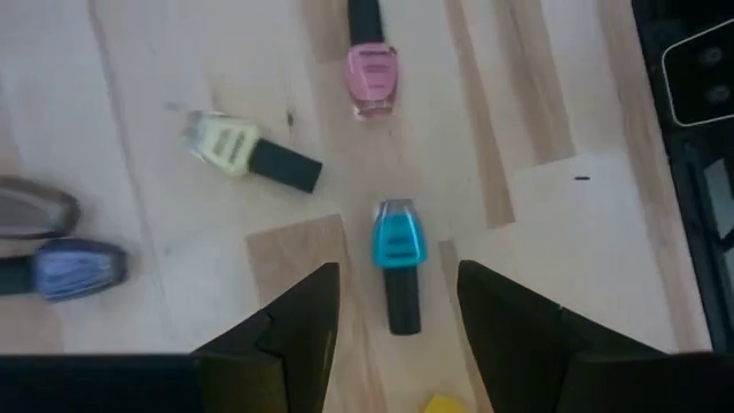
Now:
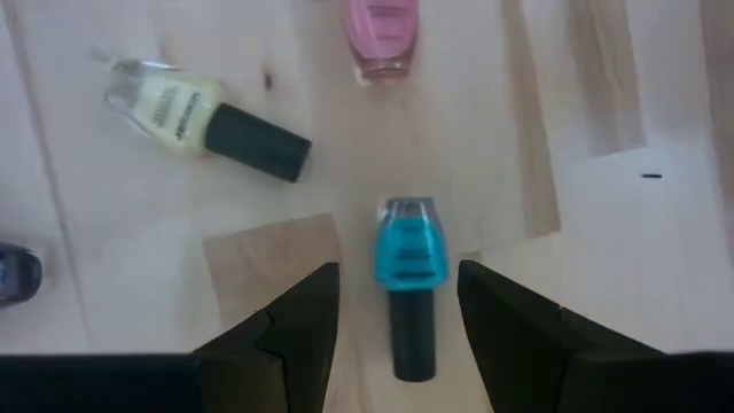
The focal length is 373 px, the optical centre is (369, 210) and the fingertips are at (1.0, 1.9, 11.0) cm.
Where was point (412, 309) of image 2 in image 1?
[401, 281]
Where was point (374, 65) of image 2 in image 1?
[367, 106]
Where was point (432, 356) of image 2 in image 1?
[418, 316]
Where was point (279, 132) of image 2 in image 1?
[300, 157]
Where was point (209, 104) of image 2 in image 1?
[251, 140]
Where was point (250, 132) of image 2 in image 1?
[281, 157]
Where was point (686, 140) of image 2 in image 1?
[607, 150]
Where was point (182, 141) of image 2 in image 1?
[234, 166]
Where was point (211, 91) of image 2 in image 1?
[253, 130]
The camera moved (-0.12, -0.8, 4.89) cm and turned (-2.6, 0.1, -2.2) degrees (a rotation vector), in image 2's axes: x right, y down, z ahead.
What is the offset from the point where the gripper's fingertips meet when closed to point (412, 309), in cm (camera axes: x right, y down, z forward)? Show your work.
Same point in image 1: (401, 281)
Lens distortion: small
Without the rotation = (401, 281) rotated by (2.6, -0.1, 2.2) degrees = (398, 265)
Parallax in y = 265 − 309 = -44 px
Pixels from centre = 265 − 210 = 55 px
Depth = (focal length × move down − pixels from centre × move ahead) / parallax = (373 × (-0.8) − 55 × 4.89) / (-44) = (-298.4 − 268.95) / (-44) = -567.35 / (-44) = 12.9 cm
Right of the camera = (x − centre x) × depth / focal length = (412 − 369) × 12.9 / 373 = 1.5 cm
Down from the camera = (y − centre y) × depth / focal length = (309 − 210) × 12.9 / 373 = 3.4 cm
From the fingertips = (right, down, depth) − fingertips = (1.5, 3.4, 12.9) − (1.0, 1.9, 11.0) = (0.5, 1.5, 1.9) cm
Is that point where the fingertips would close? no
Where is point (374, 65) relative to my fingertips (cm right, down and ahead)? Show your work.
Same point in image 1: (367, 106)
Lens distortion: small
Without the rotation = (367, 106) rotated by (2.6, -0.1, 2.2) degrees = (371, 88)
Parallax in y = 88 − 65 = 23 px
Pixels from centre = 88 − 210 = -122 px
Depth = (focal length × move down − pixels from centre × move ahead) / parallax = (373 × (-0.8) − (-122) × 4.89) / 23 = (-298.4 − (-596.58)) / 23 = 298.18 / 23 = 13.0 cm
Right of the camera = (x − centre x) × depth / focal length = (374 − 369) × 13.0 / 373 = 0.2 cm
Down from the camera = (y − centre y) × depth / focal length = (65 − 210) × 13.0 / 373 = -5.1 cm
From the fingertips = (right, down, depth) − fingertips = (0.2, -5.1, 13.0) − (1.0, 1.9, 11.0) = (-0.8, -7.0, 2.0) cm
Is that point where the fingertips would close? no
